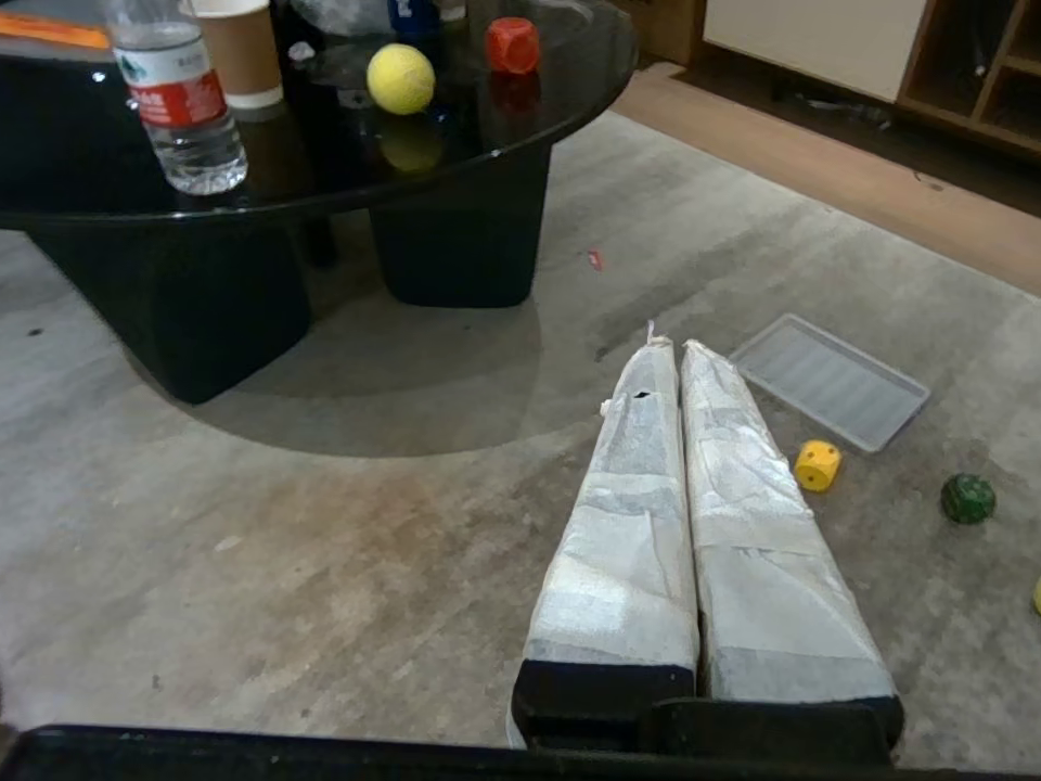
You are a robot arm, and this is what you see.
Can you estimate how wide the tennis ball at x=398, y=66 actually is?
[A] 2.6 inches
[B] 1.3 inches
[A] 2.6 inches
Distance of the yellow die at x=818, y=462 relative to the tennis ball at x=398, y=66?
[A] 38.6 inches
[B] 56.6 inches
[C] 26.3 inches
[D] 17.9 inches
[C] 26.3 inches
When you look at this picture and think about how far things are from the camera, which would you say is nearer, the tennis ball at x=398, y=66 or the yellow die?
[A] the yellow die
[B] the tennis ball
[B] the tennis ball
